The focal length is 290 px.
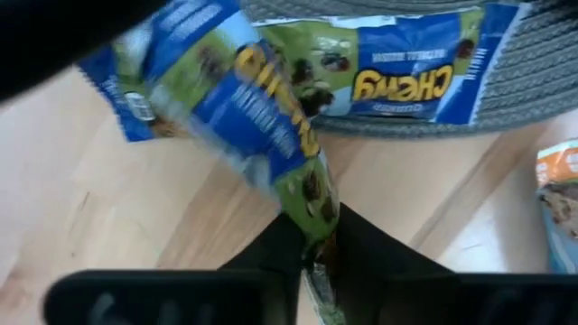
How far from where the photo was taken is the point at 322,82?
0.294 feet

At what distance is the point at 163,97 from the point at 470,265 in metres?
0.152

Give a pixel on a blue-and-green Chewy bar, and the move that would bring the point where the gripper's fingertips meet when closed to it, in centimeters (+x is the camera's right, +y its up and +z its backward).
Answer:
(244, 107), offset (-2.2, 3.3, 3.8)

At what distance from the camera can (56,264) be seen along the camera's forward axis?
0.426ft

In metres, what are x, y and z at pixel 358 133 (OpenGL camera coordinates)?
(0.028, 0.014, -0.121)

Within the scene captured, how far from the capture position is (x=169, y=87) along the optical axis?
6.9 centimetres

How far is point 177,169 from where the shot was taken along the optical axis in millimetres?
124

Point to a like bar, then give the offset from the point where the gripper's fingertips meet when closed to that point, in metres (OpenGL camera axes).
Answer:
(396,73), offset (0.023, 0.048, 0.018)

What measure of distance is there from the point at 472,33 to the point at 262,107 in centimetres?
6.9

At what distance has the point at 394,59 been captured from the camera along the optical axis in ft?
0.294

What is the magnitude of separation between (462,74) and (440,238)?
7.8cm

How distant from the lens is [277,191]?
0.266 ft

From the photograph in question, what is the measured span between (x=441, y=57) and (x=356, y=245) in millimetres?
64

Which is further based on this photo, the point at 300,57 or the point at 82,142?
the point at 82,142

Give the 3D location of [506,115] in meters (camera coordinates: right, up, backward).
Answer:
(0.089, 0.021, -0.120)

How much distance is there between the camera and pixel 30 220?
0.125 meters

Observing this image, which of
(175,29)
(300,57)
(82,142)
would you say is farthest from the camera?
(82,142)

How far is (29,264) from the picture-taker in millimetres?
129

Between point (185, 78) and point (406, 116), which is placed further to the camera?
point (406, 116)
